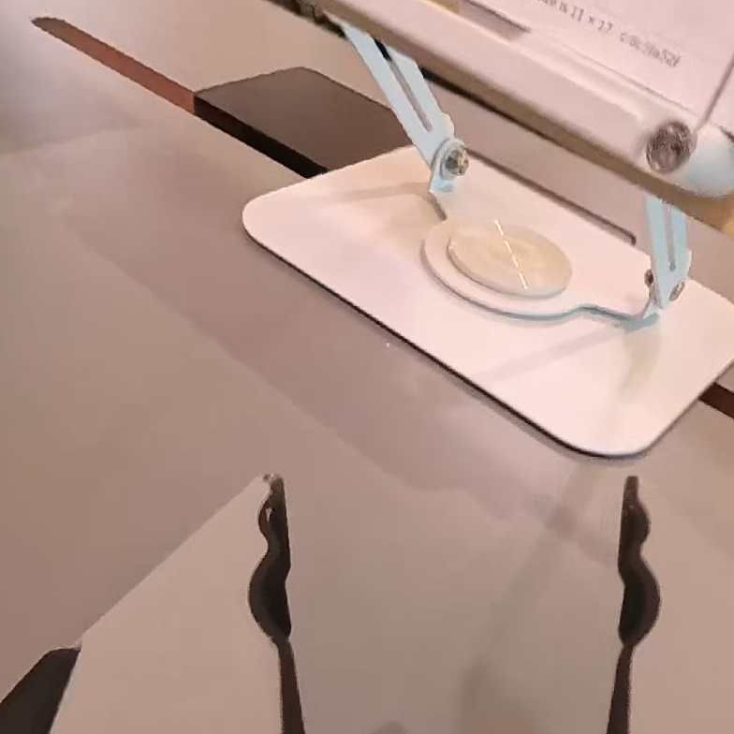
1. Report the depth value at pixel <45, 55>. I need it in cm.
51.2 centimetres
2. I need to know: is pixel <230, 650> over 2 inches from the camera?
Yes
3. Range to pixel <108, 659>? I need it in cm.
8.7 centimetres
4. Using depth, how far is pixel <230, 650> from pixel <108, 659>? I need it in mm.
14 millimetres
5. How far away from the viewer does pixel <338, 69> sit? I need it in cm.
57.1 centimetres
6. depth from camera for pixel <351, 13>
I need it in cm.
28.1 centimetres
